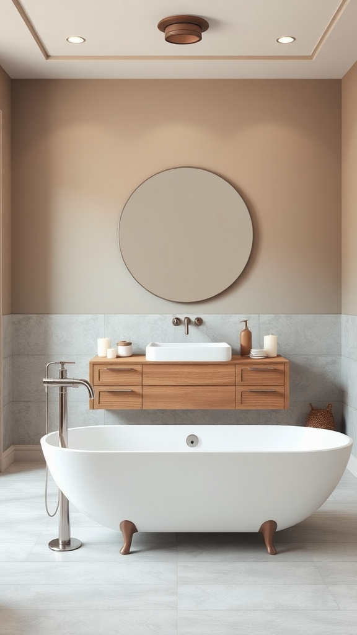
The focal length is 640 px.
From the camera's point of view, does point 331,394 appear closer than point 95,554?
No

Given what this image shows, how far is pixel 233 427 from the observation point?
3.89m

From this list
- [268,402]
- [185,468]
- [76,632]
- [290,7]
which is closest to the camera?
[76,632]

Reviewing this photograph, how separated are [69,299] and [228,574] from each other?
2611 millimetres

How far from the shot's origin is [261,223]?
4.90m

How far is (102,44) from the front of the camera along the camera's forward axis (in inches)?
166

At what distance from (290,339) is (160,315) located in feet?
3.31

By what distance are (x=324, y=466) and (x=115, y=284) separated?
7.89 ft

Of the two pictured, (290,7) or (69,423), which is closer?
(290,7)

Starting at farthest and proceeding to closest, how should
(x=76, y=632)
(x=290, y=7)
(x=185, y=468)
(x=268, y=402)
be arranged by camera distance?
1. (x=268, y=402)
2. (x=290, y=7)
3. (x=185, y=468)
4. (x=76, y=632)

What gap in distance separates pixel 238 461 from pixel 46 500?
3.28 ft

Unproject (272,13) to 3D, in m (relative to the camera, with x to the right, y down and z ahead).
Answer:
(0.55, -1.78, 3.77)

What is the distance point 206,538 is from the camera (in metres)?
3.36

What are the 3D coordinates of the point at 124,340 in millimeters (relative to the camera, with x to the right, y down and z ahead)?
(-414, 173, 4914)

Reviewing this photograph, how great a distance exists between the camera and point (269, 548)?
10.3 feet

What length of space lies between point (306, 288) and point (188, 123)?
154 centimetres

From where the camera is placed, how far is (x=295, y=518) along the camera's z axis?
3.16 metres

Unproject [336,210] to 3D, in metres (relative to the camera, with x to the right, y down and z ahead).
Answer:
(1.20, -0.81, 4.91)

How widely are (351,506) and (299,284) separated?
1732 millimetres

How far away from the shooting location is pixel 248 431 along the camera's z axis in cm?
388

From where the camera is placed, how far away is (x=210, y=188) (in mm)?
4871

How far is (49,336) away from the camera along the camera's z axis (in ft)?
16.1

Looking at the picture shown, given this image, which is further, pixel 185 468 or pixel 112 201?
pixel 112 201
